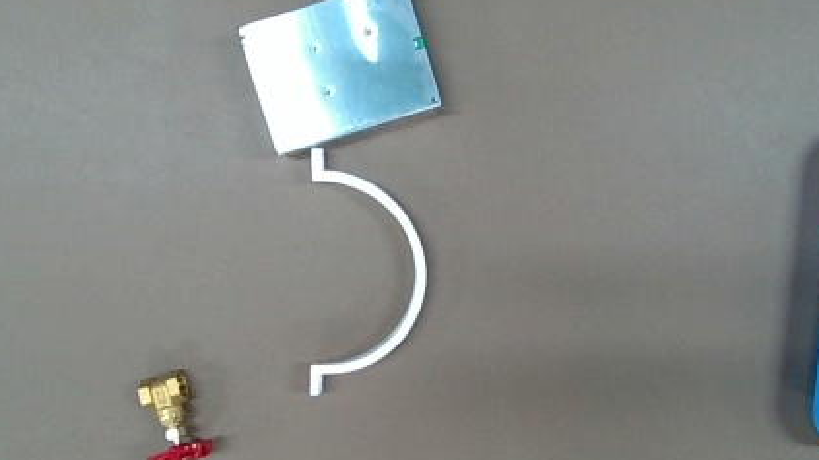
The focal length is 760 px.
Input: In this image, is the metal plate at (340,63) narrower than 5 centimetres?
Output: no
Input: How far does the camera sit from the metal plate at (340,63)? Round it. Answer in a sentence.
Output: The distance between the lens and the metal plate at (340,63) is 56 centimetres.
